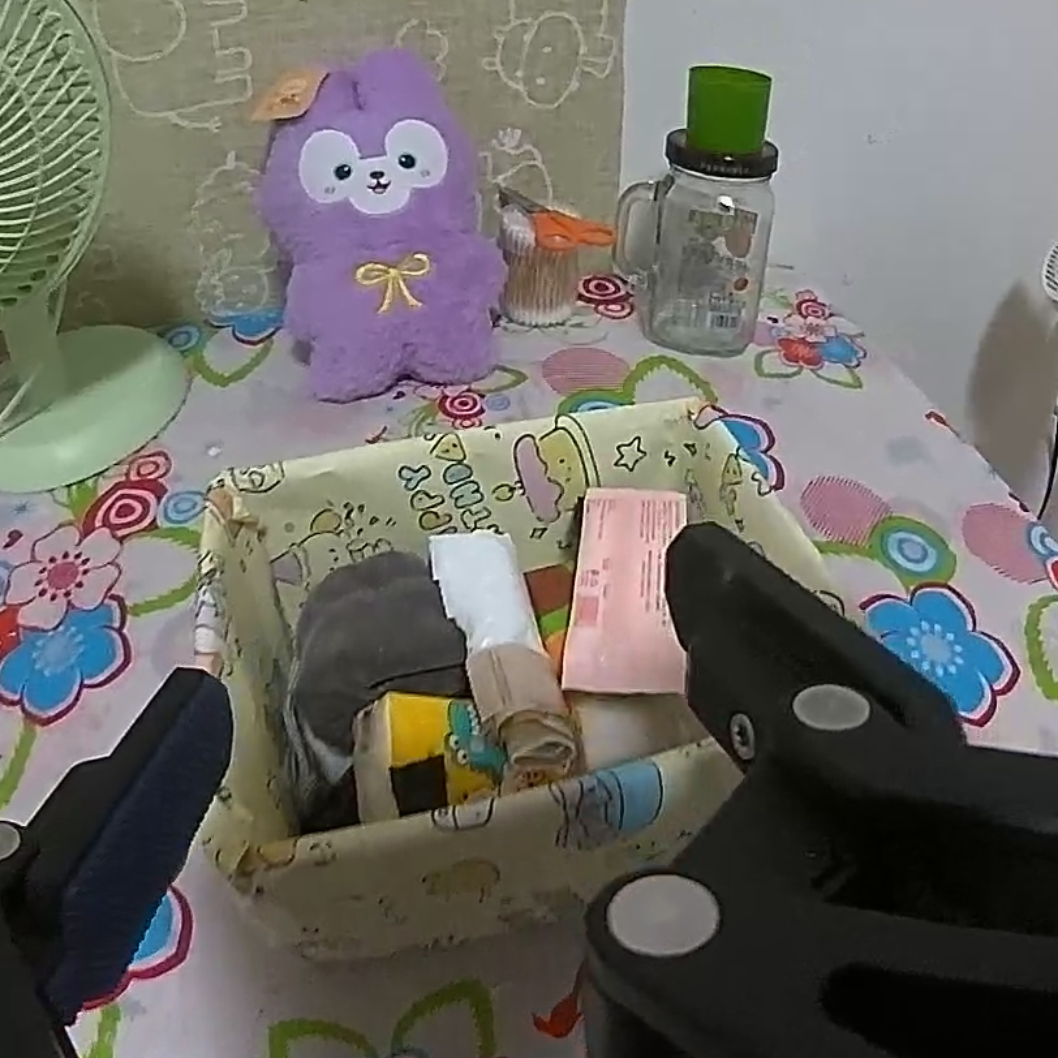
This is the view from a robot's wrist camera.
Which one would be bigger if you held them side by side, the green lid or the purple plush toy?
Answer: the purple plush toy
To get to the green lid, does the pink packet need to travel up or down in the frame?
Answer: up
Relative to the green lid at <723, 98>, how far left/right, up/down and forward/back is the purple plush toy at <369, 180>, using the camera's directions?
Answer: left 211 mm, down 49 mm, forward 18 mm
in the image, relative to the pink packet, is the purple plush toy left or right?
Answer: left
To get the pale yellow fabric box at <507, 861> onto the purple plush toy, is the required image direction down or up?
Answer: up
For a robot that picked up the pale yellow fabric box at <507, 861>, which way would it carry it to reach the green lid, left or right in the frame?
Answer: right
